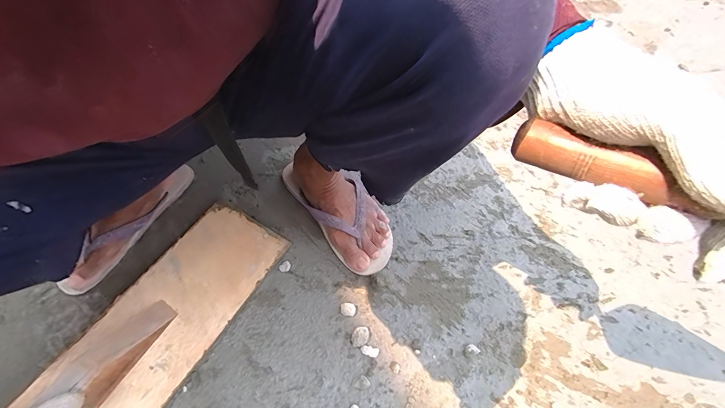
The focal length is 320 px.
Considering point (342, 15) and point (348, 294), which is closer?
point (342, 15)

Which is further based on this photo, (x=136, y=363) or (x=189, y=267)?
(x=189, y=267)

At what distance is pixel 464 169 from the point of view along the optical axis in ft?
1.963

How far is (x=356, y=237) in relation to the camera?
48.5 centimetres

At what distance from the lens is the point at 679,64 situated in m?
1.048

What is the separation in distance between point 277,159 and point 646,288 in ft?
2.068

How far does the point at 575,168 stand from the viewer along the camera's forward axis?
0.202 m

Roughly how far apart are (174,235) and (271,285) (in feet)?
0.623

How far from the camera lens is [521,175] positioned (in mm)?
587

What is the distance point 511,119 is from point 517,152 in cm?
50.4

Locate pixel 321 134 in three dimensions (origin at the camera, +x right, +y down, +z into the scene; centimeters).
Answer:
(-3.2, -5.4, 24.8)

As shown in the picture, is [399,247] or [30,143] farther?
[399,247]

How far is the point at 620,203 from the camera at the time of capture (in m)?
0.190

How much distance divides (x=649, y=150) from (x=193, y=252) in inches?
21.05

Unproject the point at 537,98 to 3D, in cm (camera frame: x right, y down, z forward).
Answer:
(11.8, -7.1, 21.8)

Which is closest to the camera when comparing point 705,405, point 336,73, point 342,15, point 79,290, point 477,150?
point 342,15

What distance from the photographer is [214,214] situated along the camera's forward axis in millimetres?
530

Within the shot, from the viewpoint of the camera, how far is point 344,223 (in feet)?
1.587

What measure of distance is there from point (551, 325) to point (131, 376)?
0.552m

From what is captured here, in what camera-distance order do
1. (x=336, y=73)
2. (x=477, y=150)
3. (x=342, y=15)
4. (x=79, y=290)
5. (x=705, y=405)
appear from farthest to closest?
(x=477, y=150), (x=79, y=290), (x=705, y=405), (x=336, y=73), (x=342, y=15)

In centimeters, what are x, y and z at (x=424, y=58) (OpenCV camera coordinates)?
(2.7, -6.3, 14.0)

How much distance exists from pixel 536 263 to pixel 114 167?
559mm

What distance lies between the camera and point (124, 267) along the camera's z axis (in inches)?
19.42
